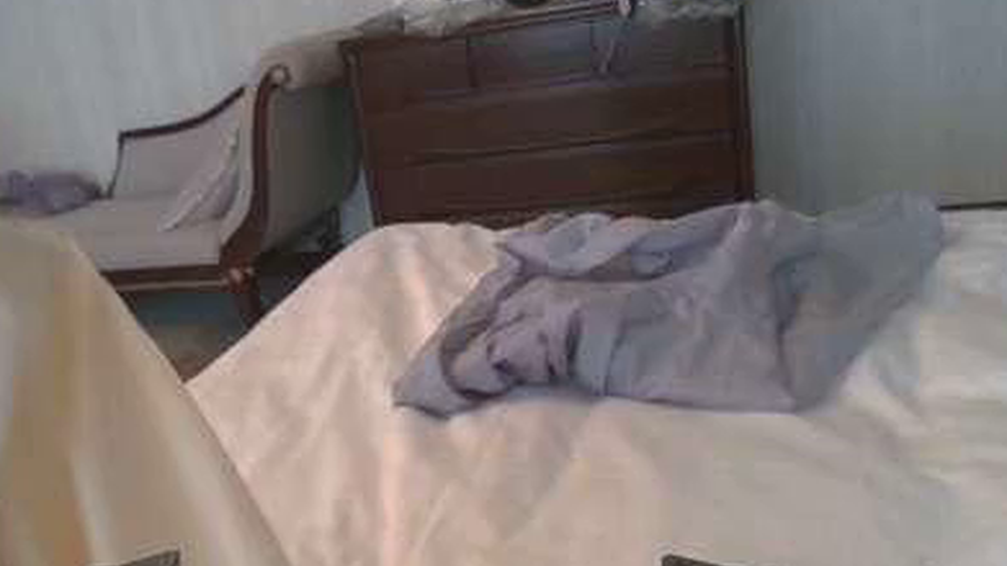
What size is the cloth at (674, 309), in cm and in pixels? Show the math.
True size ≈ 46.8 cm
Edge pixels: (448, 318), (901, 301)
Size in pixels = √((901 − 448)² + (318 − 301)²) = 453 px
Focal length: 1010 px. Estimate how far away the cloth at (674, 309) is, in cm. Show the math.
Depth = focal length × true size / size in pixels = 1010 × 46.8 / 453 = 104.3 cm
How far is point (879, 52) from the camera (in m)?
2.955
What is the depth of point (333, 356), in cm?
117.1
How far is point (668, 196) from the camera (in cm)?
285.8
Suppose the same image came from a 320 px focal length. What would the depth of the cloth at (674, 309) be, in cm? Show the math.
Depth = focal length × true size / size in pixels = 320 × 46.8 / 453 = 33.1 cm
